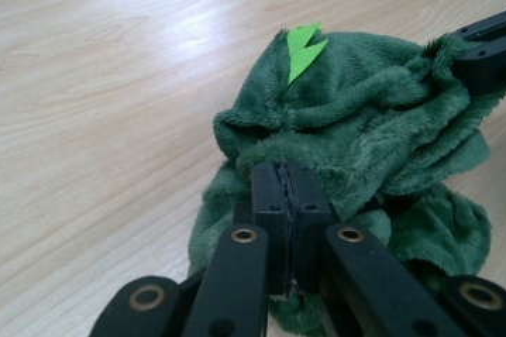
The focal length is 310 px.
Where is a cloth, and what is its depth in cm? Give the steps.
Position in the image: (374, 119)
Edge pixels: (220, 147), (479, 163)
Span in pixels = sqrt((479 - 220)^2 + (163 - 147)^2) = 259 px
Physical span ≈ 12.8 cm
Depth = focal length * physical span / span in pixels = 310 * 12.8 / 259 = 15.3 cm
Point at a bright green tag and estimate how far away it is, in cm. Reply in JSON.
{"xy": [303, 54], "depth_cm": 15.5}
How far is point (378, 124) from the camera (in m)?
0.143
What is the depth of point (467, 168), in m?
0.149
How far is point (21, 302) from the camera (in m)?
0.158
